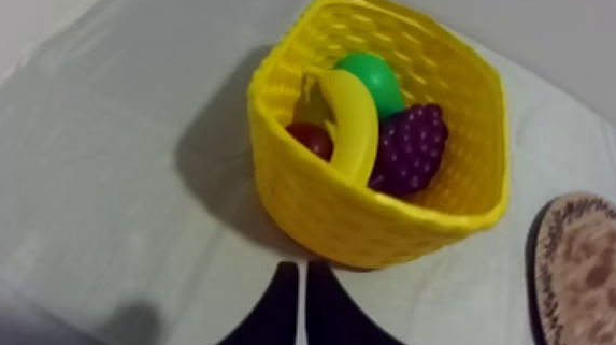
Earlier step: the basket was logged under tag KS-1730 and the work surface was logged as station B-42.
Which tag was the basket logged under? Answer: The basket was logged under tag KS-1730.
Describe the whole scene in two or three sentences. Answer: A yellow basket with a woven texture stands on a pale surface and holds a banana, a bunch of purple grapes, a rounded green item and a dark red item. Part of a round, brown patterned object is visible at the right edge. Dark gripper fingers show at the bottom of the photo.
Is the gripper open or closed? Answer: The gripper looks almost closed, with only a narrow gap between its fingers.
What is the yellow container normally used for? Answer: Holding or carrying things
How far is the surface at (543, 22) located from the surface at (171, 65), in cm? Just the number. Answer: 51.8
